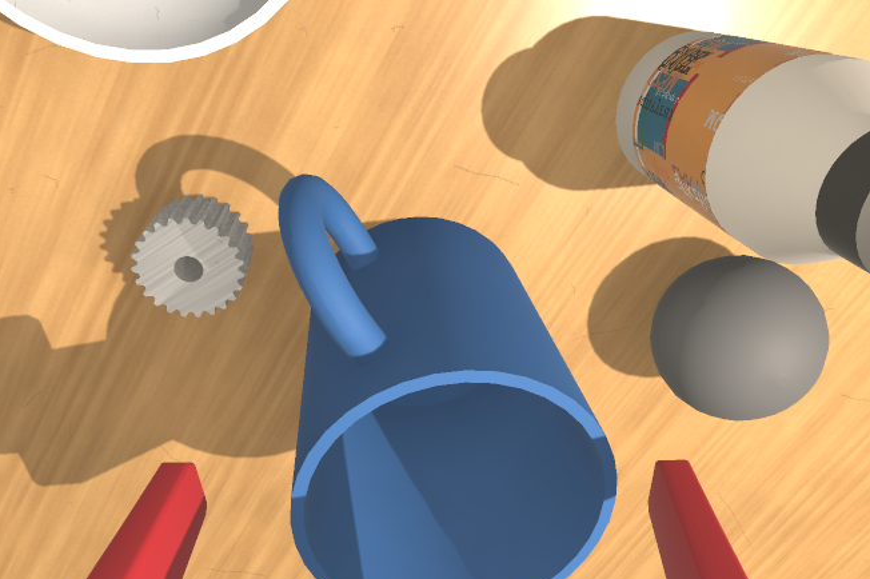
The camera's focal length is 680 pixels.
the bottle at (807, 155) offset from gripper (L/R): right: 8.0 centimeters
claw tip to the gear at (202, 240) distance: 10.1 centimeters
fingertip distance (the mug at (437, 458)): 8.0 centimeters
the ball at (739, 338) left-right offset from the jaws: right: 9.3 centimeters
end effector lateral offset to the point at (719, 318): right: 8.8 centimeters
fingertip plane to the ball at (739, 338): 6.5 centimeters
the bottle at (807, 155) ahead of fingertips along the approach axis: 3.1 centimeters
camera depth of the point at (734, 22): 21.6 centimeters
